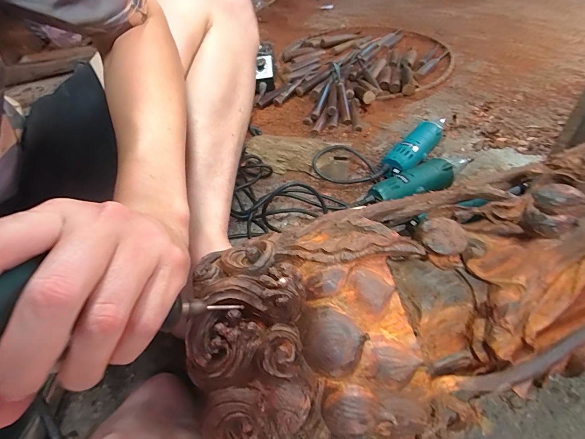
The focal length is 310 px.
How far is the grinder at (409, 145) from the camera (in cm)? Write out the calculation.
Edges: (384, 174), (444, 122)
True size ≈ 15.4 cm
Size in the image = sqrt((444 - 384)^2 + (174 - 122)^2) = 79 px
Depth = focal length * true size / size in the image = 310 * 15.4 / 79 = 60.4 cm
